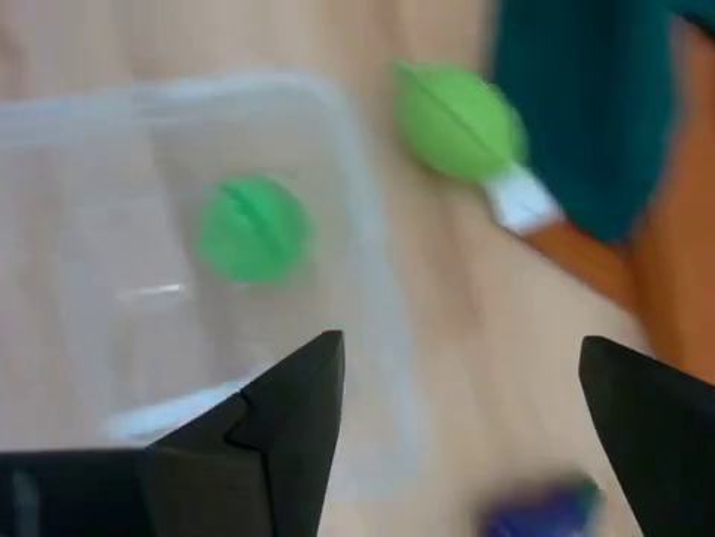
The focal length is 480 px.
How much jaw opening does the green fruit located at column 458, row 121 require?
2.5 in, roughly.
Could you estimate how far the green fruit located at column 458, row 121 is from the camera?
The green fruit located at column 458, row 121 sits about 8.9 in away.
